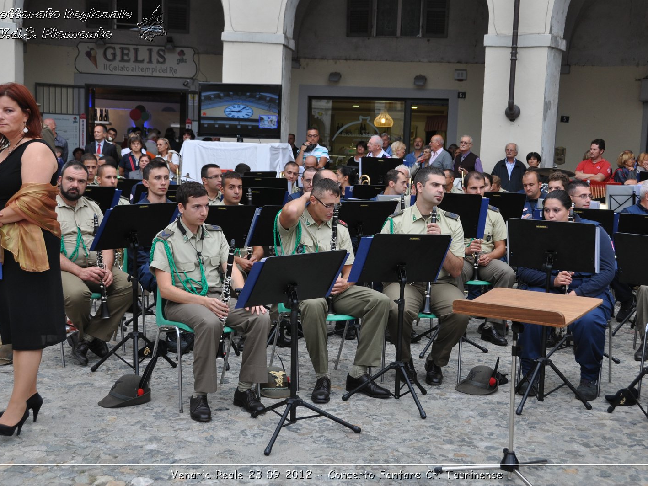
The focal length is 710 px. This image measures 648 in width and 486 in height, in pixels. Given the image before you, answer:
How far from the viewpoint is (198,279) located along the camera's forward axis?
5261 millimetres

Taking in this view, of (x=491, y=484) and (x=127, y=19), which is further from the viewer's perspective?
(x=127, y=19)

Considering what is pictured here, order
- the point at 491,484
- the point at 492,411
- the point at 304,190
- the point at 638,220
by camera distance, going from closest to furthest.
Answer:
the point at 491,484 < the point at 492,411 < the point at 638,220 < the point at 304,190

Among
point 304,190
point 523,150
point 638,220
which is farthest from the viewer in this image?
point 523,150

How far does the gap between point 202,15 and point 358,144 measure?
6473 mm

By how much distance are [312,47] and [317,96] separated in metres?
1.12

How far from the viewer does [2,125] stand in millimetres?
4114

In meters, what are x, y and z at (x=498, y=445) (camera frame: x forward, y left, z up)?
(4.49, -1.10, -1.28)

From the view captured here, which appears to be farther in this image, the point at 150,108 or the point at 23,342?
the point at 150,108

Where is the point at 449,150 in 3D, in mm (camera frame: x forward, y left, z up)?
(13691, -2422, 1778)

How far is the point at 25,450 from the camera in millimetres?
4194

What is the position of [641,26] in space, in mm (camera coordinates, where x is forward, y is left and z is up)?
(14985, -6722, 4582)

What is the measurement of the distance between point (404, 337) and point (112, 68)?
13693mm

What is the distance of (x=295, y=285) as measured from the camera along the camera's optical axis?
442 cm

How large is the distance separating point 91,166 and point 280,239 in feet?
12.1

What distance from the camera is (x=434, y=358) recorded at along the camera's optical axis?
226 inches

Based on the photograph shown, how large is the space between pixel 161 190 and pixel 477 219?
2992mm

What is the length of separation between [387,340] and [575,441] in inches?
97.1

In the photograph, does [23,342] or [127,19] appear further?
[127,19]

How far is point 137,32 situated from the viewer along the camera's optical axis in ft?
56.0

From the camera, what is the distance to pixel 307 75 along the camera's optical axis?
55.1 ft

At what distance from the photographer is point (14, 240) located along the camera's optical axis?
409cm

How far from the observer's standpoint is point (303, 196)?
561 cm
